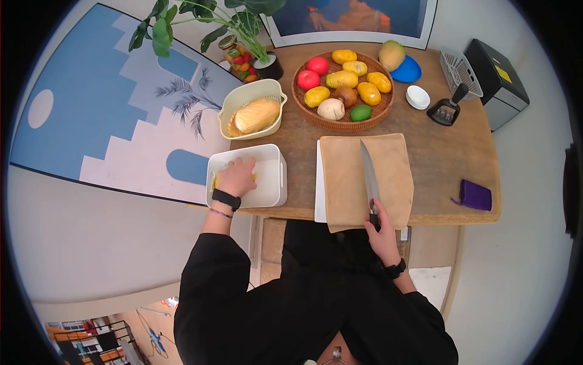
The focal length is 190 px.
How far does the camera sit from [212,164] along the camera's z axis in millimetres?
557

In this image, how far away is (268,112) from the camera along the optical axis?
56.2 cm

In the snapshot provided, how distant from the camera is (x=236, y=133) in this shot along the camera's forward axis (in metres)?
0.598

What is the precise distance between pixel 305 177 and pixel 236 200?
0.245 m

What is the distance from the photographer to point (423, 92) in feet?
1.512

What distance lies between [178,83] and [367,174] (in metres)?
0.645

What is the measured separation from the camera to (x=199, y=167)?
20.45 inches

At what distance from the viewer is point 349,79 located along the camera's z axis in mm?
507

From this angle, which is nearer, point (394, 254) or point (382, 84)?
point (394, 254)

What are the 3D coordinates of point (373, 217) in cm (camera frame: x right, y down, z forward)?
(20.3, 6.7, 43.9)

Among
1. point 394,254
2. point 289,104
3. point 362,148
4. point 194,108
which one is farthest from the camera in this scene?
point 289,104

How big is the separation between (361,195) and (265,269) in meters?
1.027

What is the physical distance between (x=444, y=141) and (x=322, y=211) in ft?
1.604

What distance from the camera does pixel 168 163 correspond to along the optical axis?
0.449 meters

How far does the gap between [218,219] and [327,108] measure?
0.413 meters

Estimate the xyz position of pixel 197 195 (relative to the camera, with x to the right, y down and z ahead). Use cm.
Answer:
(-29.0, 1.2, 51.2)

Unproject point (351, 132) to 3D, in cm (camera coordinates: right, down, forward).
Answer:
(18.0, -18.3, 54.0)

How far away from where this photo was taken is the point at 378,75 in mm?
490

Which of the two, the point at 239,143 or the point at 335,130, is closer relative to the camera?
the point at 335,130

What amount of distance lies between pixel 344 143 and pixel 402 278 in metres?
0.400

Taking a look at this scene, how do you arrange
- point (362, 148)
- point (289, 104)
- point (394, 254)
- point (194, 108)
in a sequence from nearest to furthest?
point (394, 254)
point (362, 148)
point (194, 108)
point (289, 104)

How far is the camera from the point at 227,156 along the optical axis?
566 mm

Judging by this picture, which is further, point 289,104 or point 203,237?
point 289,104
